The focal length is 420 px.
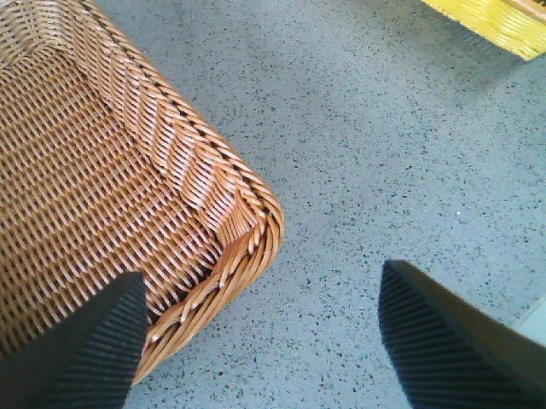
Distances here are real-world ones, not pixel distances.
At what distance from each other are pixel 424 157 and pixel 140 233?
0.213 meters

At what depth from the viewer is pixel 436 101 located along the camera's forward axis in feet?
1.102

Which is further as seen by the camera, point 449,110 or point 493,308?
point 449,110

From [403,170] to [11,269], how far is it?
0.281 m

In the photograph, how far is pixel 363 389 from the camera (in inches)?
9.74

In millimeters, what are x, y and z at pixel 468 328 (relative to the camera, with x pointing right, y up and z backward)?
(36, -26, -77)

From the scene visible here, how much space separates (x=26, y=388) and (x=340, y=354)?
22.1 centimetres

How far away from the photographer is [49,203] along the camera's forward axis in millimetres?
305

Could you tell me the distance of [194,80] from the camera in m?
0.368

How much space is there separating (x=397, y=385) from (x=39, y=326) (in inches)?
8.68

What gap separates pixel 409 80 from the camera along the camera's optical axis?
0.348 meters

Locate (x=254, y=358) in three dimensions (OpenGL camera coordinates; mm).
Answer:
(-12, -106, -259)

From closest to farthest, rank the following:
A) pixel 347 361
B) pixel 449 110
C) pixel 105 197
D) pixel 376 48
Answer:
pixel 347 361, pixel 105 197, pixel 449 110, pixel 376 48

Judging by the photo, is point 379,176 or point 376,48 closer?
point 379,176

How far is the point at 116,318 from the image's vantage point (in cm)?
9.0

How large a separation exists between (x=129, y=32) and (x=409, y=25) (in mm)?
259

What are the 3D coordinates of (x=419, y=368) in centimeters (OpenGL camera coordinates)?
(3.1, -3.9, -9.0)

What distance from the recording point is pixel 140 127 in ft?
1.022

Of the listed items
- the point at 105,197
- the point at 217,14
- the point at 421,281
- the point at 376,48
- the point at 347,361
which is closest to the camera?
the point at 421,281

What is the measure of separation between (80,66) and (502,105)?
0.347 meters

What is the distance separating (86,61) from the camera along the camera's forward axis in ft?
1.138

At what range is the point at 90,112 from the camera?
34.2 centimetres
